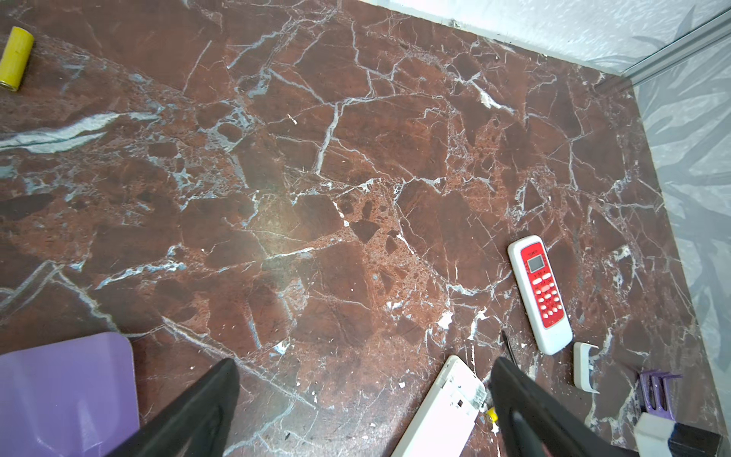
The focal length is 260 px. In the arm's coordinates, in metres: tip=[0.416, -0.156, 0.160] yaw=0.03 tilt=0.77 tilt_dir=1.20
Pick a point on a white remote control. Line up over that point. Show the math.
White remote control: at (552, 332)
Where the gripper would land: (301, 327)
Offset right in the image ≈ 0.303 m
Offset up in the image ≈ -0.018 m
Image right, in the arm's axes = (cos(yaw), sin(yaw)) = (cos(0.03), sin(0.03)) = (1.000, 0.030)
Image up, in the arm's axes = (-sin(yaw), cos(yaw)) = (-0.030, 1.000)
Move = offset right · image right + offset up · image up = 0.303 · (1.000, 0.030) + (-0.018) · (-0.030, 1.000) = (0.304, -0.009) m
New position = tip + move = (0.416, -0.156) + (0.304, -0.009) = (0.720, -0.165) m
Distance to move = √(0.304² + (-0.009)²) = 0.304 m
Lined up before moving (within 0.02 m)? 0.304 ≥ 0.02, so no
